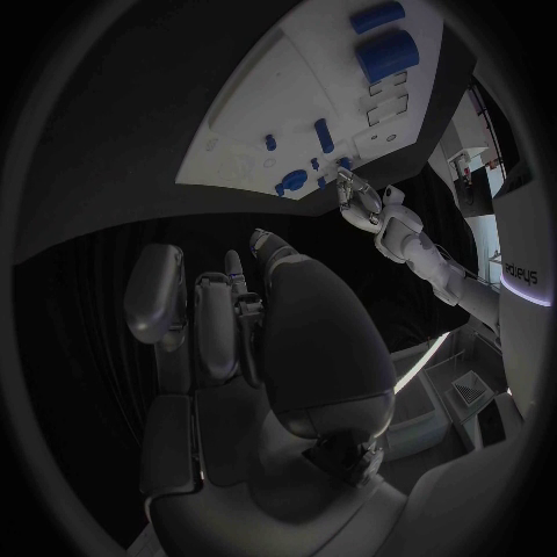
Question: The board at column 279, row 105 and the surface at column 215, row 130: distance?
Answer: 2.8 in

Question: what is distance of the board at column 279, row 105 to the camera
Answer: 5.0 in

Question: Distance from camera: which is greater, the surface at column 386, row 163 or the surface at column 290, row 107?
Answer: the surface at column 386, row 163

